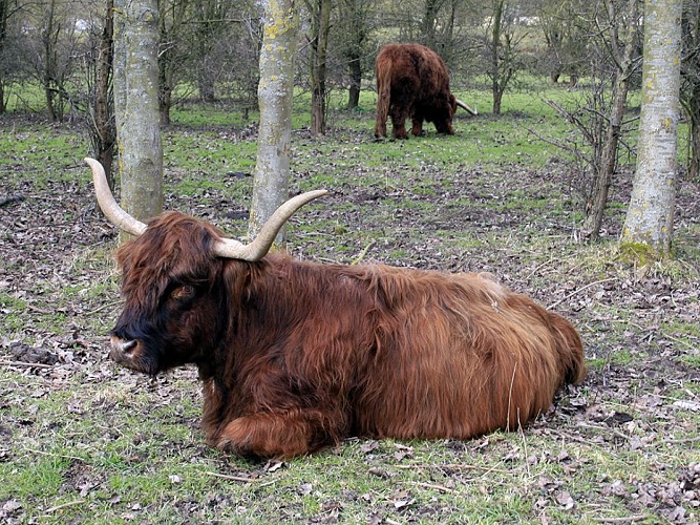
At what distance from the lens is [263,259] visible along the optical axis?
490 centimetres

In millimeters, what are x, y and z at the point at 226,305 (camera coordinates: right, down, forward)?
(-731, 251, 4755)

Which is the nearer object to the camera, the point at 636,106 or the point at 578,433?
the point at 578,433

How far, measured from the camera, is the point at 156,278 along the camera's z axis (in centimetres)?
448

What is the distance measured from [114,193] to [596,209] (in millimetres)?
7044

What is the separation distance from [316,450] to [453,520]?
1.05 m

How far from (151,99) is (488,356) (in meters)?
5.22

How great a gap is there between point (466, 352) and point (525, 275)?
373cm

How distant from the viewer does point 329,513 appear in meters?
3.98

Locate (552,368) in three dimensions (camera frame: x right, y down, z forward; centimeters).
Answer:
(132, 69, 524)

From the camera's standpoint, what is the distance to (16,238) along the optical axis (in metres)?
9.90

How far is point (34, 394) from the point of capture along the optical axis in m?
5.59

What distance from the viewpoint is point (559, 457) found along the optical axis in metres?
4.48

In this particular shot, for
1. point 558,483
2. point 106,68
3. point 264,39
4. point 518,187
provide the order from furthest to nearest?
1. point 518,187
2. point 106,68
3. point 264,39
4. point 558,483

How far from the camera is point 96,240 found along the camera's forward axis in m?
9.87

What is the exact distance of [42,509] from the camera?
403 centimetres

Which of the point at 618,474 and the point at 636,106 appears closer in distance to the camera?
the point at 618,474

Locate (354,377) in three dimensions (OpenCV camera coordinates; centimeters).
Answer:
(3, 69, 486)

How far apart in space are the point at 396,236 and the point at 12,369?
5441 millimetres

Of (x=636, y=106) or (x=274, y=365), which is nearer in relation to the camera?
(x=274, y=365)

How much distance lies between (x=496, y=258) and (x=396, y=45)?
1235cm

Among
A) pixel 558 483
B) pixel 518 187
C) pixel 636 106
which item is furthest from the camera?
pixel 636 106

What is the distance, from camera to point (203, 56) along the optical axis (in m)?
21.2
